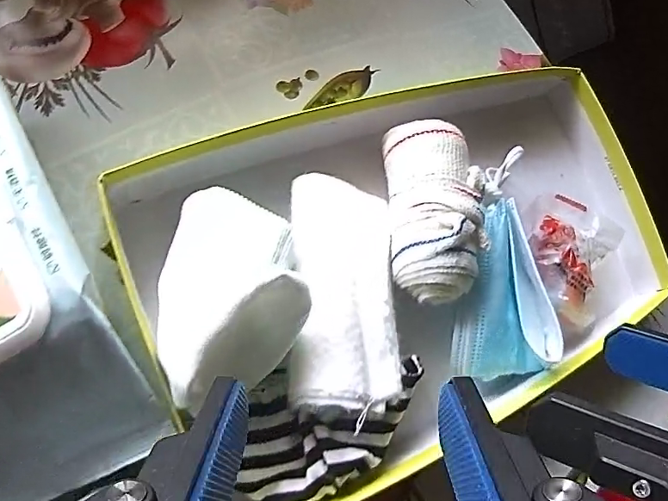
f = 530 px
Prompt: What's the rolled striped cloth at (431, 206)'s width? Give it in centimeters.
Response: The rolled striped cloth at (431, 206): about 4.0 centimeters.

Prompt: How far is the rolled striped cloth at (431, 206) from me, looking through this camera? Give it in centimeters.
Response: It's about 21.7 centimeters away.

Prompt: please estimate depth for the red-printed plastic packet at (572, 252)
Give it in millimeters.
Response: 256 millimeters from the camera.

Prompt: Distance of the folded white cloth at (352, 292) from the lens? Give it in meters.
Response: Somewhere near 0.206 meters.

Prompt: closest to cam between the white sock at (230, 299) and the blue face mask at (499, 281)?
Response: It looks like the white sock is nearer.

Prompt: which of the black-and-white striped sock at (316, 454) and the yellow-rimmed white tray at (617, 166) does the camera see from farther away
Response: The yellow-rimmed white tray, I'd say.

